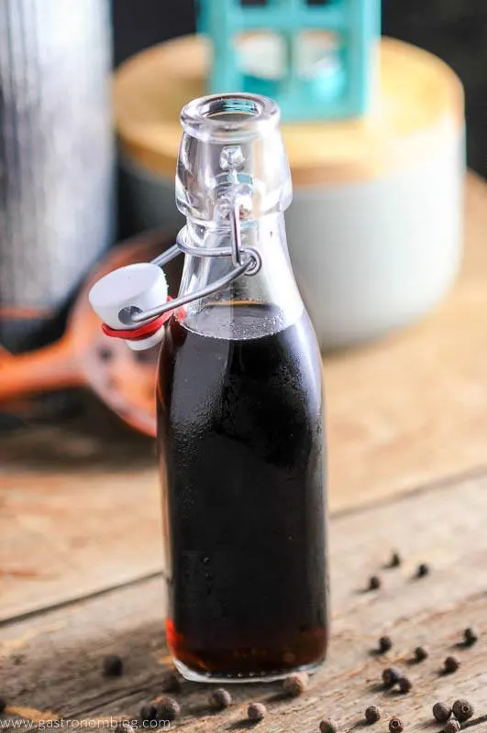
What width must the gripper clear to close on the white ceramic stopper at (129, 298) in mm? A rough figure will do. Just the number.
26
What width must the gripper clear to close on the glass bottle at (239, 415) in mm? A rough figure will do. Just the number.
54
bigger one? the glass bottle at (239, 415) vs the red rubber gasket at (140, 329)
glass bottle
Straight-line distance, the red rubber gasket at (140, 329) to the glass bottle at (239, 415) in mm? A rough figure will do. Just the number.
45
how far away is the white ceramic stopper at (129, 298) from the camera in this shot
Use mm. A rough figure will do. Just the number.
664
